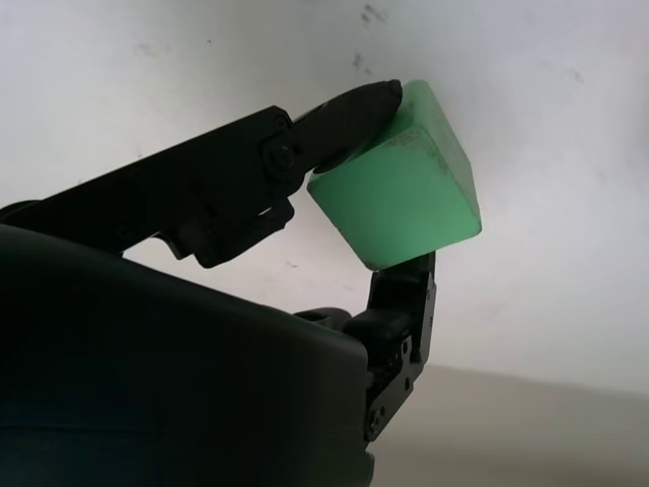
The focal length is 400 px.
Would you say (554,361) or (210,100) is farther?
(554,361)

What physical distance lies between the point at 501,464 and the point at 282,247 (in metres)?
0.56

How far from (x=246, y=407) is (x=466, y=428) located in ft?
2.18

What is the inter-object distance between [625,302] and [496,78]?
294mm

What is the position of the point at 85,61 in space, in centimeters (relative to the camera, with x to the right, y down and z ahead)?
(-13.7, -10.1, 21.9)

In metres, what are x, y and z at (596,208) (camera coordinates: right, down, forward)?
(0.174, -0.024, 0.261)

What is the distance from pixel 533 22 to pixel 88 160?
299 millimetres

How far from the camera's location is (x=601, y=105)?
0.642 ft

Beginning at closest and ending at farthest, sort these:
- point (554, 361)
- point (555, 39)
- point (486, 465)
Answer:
1. point (555, 39)
2. point (554, 361)
3. point (486, 465)

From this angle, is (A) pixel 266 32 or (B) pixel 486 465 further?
(B) pixel 486 465

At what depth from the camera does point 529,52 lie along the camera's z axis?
0.18 meters

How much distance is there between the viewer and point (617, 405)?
2.130ft

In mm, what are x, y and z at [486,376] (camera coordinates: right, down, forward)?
(235, 204, 611)

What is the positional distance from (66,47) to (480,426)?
0.69 meters

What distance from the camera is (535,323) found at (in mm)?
434

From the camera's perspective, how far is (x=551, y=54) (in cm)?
17.8

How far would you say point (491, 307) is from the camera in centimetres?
41.8

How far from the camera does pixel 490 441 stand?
638 mm

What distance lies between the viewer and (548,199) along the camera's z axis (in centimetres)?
26.1

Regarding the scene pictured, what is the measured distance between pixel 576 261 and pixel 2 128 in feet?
1.46

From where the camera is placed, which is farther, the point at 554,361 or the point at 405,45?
the point at 554,361

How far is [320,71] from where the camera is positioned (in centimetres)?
20.3

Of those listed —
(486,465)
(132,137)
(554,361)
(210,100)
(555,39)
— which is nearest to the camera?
(555,39)
